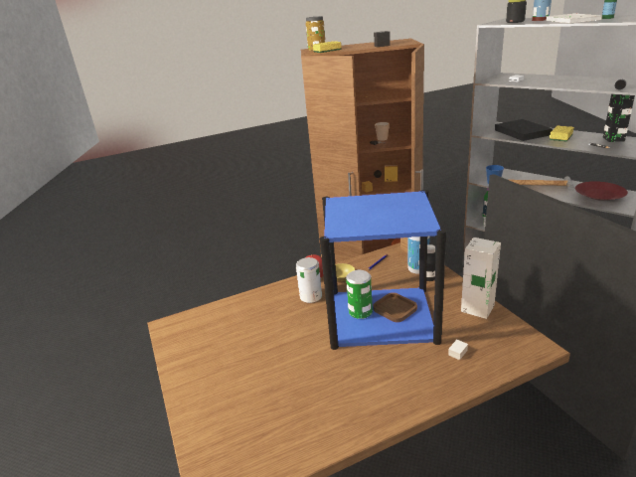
1. From where the camera sits, does point [453, 276] lie nearer than the box located at [480, 276]?
1. Yes 2. No
2
2. From where the camera sits, does the can located at [359, 294] lie nearer than point [479, 217]?
1. Yes 2. No
1
3. From where the camera sits, does point [425, 205] lie nearer than point [605, 410]?
1. No 2. Yes
2
4. What depth would a depth sensor at the camera report for point [295, 365]?
1. 257 cm 2. 118 cm
2
5. distance from camera to the block located at [458, 349]?
1. 115 cm 2. 59 cm 3. 222 cm 4. 31 cm
1
